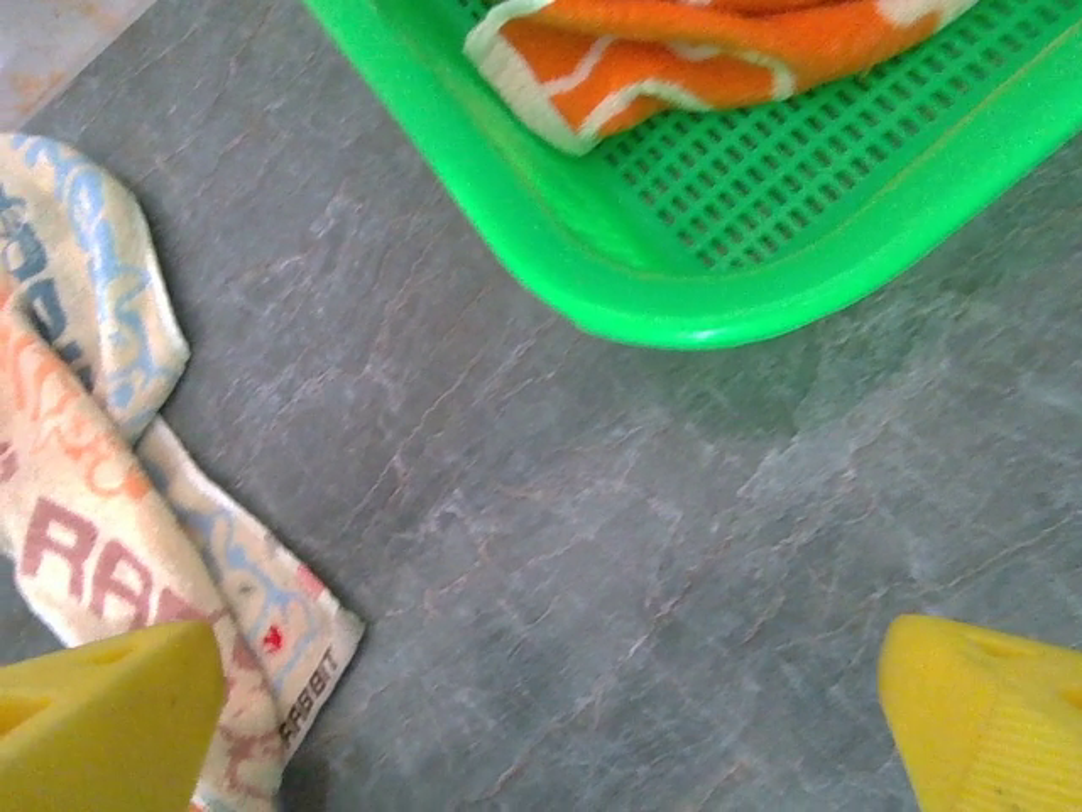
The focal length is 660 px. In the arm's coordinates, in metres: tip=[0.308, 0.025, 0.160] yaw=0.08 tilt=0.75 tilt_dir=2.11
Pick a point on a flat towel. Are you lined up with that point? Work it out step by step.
Flat towel: at (102, 474)
Going straight down, the gripper lands at: (714, 585)
Gap right in the image ~ -0.264 m
Gap up in the image ~ 0.044 m
Image right, in the arm's axes = (cos(yaw), sin(yaw)) = (cos(0.08), sin(0.08)) = (0.997, 0.080)
Image up, in the arm's axes = (-sin(yaw), cos(yaw)) = (-0.080, 0.997)
Move = gap right * image right + gap up * image up = -0.264 * (0.997, 0.080) + 0.044 * (-0.080, 0.997) = (-0.267, 0.023) m
Target = tip + move = (0.308, 0.025) + (-0.267, 0.023) = (0.041, 0.048) m
Length of the move = sqrt((-0.267)**2 + 0.023**2) = 0.268 m
Lined up (within 0.02 m)? 0.268 >= 0.02, so no
